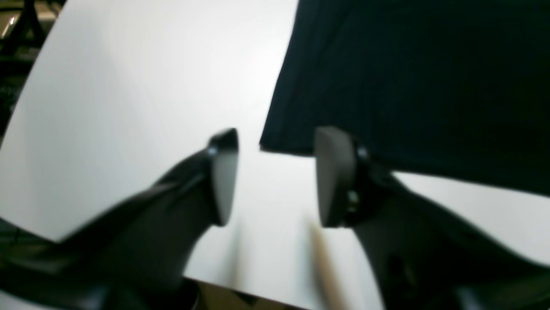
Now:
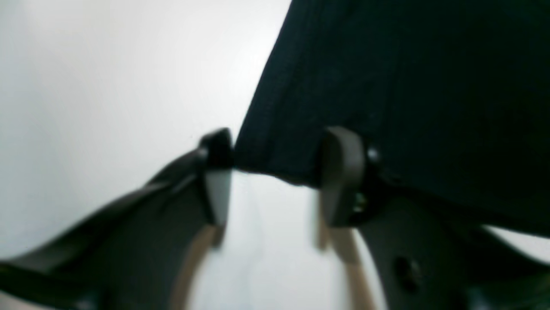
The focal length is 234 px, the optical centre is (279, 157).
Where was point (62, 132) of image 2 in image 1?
[149, 136]
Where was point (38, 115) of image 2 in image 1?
[134, 126]
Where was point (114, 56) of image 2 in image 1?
[175, 87]
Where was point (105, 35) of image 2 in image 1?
[169, 75]
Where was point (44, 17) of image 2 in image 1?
[131, 66]
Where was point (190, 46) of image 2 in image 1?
[222, 77]
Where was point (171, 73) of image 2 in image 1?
[211, 95]
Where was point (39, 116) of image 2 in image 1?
[134, 127]
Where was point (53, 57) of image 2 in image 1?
[139, 90]
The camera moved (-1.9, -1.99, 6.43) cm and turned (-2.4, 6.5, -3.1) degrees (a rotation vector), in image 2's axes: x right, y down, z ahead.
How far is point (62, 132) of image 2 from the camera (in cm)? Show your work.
Same point in image 1: (149, 136)
Lens distortion: small
Corrected for the turn = (149, 136) rotated by (2.4, -6.5, 3.1) degrees = (113, 116)
Shift in x = 113 - 62 = 51 px
Pixels from centre = 113 - 279 = -166 px
Depth = (focal length * move right - pixels from centre * move ahead) / shift = (234 * (-1.9) - (-166) * 6.43) / 51 = (-444.6 - (-1067.38)) / 51 = 622.78 / 51 = 12.2 cm
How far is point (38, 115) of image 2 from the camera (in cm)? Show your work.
Same point in image 1: (134, 126)
Lens distortion: small
Corrected for the turn = (134, 126) rotated by (2.4, -6.5, 3.1) degrees = (95, 104)
Shift in x = 95 - 38 = 57 px
Pixels from centre = 95 - 279 = -184 px
Depth = (focal length * move right - pixels from centre * move ahead) / shift = (234 * (-1.9) - (-184) * 6.43) / 57 = (-444.6 - (-1183.12)) / 57 = 738.52 / 57 = 13.0 cm
